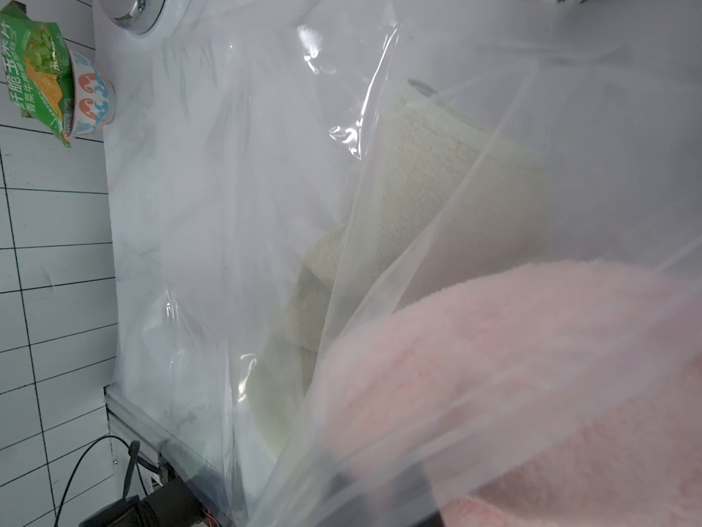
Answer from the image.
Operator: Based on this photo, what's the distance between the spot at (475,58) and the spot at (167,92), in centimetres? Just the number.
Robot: 38.6
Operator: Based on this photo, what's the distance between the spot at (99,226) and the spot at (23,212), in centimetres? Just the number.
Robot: 9.1
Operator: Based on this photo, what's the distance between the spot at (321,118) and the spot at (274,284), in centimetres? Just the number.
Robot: 15.3
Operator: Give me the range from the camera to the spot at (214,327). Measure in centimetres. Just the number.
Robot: 41.2
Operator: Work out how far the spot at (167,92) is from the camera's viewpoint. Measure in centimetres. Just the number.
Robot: 42.8
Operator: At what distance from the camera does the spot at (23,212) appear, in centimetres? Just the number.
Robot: 54.2
